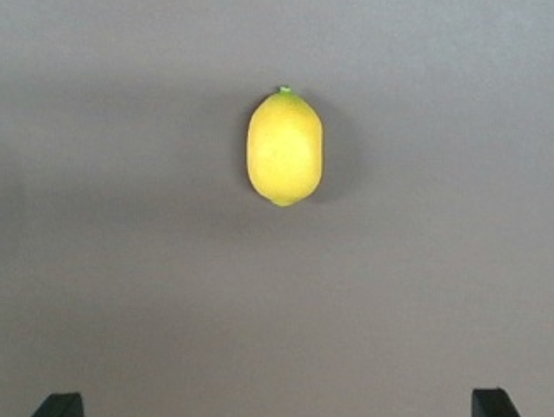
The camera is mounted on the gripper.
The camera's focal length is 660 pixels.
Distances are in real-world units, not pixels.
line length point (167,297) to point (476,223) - 276 mm.
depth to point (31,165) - 577 mm.
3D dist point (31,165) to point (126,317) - 156 mm.
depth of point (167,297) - 595 mm.
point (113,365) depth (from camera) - 617 mm.
